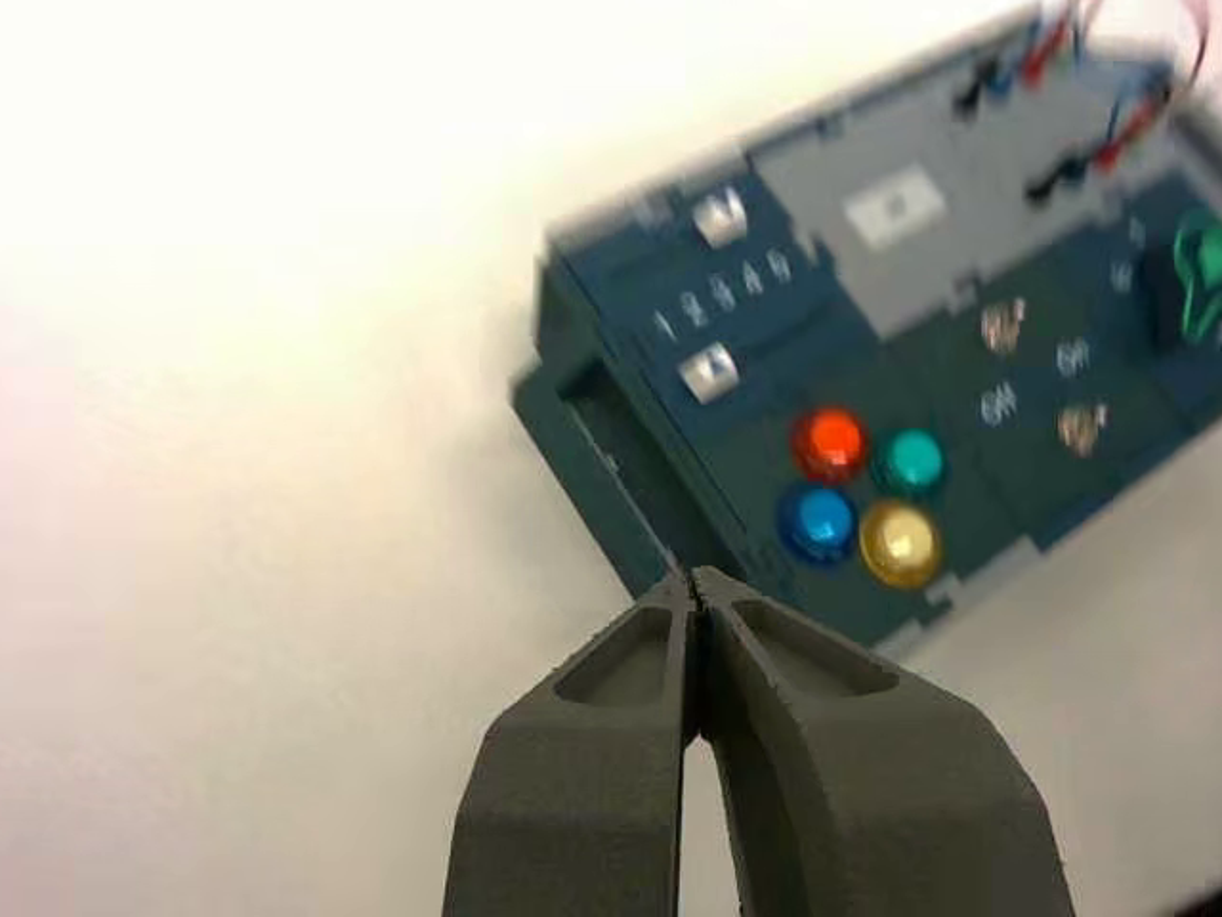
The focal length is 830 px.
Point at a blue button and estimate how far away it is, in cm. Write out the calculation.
Location: (820, 518)
Opposite edges: (818, 488), (818, 562)
Size in the image = 562 - 488 = 74 px
True size ≈ 2.8 cm
Distance = focal length × true size / size in the image = 830 × 2.8 / 74 = 31.4 cm
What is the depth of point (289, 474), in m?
0.39
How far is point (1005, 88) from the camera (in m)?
0.41
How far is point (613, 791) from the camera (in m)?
0.07
